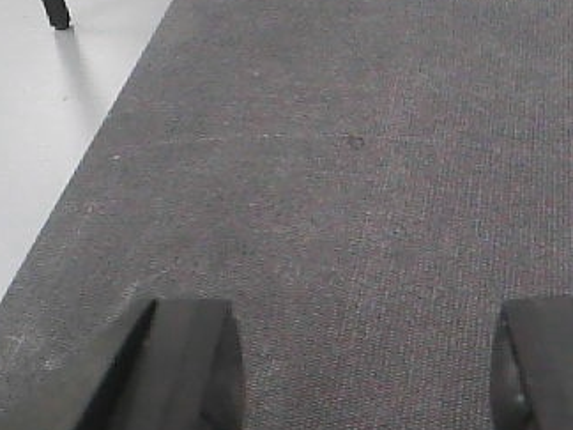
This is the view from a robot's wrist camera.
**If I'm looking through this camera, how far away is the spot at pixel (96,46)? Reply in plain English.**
The distance between the lens and the spot at pixel (96,46) is 1.942m.

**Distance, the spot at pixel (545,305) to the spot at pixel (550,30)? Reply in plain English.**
Measured point to point, the spot at pixel (545,305) and the spot at pixel (550,30) are 0.411m apart.

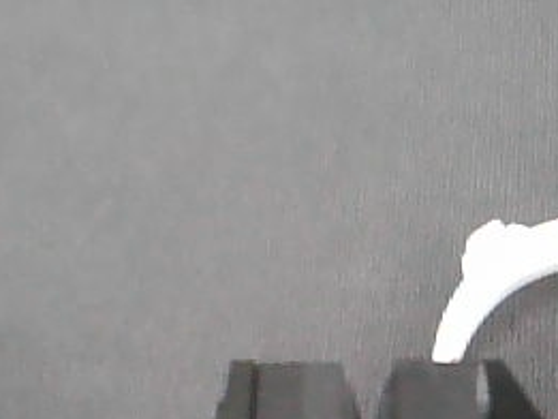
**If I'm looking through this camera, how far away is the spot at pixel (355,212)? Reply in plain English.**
The distance between the lens and the spot at pixel (355,212) is 0.430m.

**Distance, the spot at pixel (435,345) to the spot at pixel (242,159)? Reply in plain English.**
Measured point to point, the spot at pixel (435,345) and the spot at pixel (242,159) are 0.123m apart.

